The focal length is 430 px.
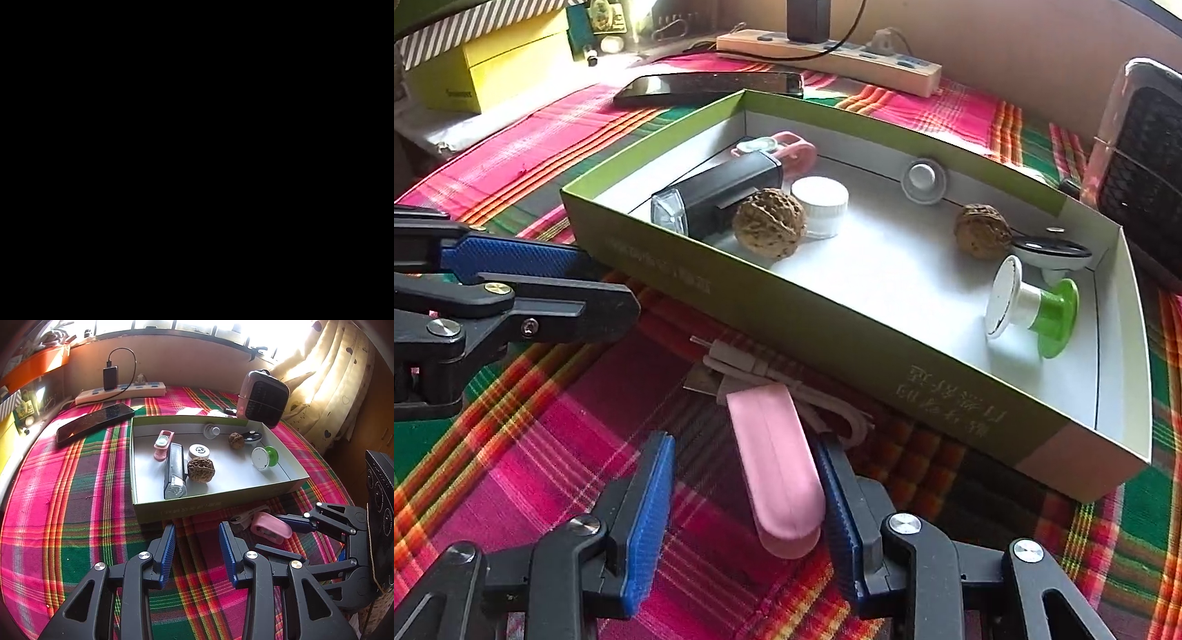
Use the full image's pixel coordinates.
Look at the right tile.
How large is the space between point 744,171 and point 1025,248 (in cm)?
13.7

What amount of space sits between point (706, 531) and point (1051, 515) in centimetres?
11.6

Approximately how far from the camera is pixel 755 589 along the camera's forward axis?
0.328ft

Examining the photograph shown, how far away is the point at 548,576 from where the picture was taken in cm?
5.5

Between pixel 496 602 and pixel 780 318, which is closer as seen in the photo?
pixel 496 602

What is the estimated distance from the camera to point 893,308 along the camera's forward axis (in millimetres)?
171

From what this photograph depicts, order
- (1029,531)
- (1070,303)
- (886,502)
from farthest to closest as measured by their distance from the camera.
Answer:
(1070,303) > (1029,531) > (886,502)

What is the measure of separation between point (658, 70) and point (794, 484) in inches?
18.04

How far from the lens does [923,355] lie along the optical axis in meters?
0.11

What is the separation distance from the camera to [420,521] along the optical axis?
9.4cm

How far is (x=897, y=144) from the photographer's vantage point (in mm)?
221

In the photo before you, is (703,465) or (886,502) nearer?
(886,502)

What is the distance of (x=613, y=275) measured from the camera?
6.87 inches

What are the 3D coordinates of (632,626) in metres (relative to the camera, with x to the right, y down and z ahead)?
(-0.040, 0.084, 0.088)

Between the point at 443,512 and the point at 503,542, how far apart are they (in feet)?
0.10

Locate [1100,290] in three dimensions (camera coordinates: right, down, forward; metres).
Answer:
(0.170, -0.017, 0.184)

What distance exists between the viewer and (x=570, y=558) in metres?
0.06
